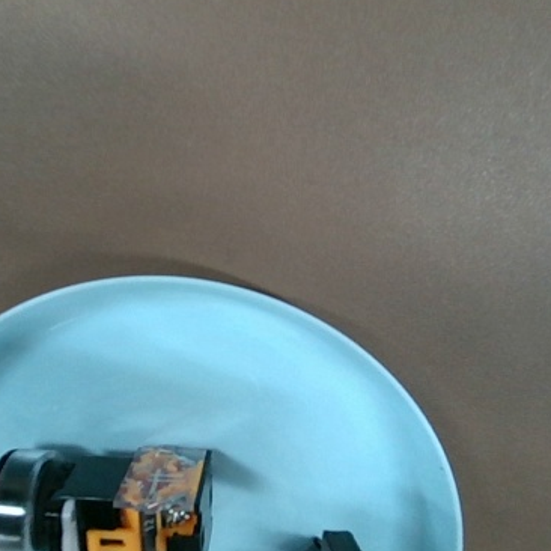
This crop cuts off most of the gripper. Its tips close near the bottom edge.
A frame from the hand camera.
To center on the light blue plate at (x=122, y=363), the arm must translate left.
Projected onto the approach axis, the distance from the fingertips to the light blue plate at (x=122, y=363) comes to 26 mm.
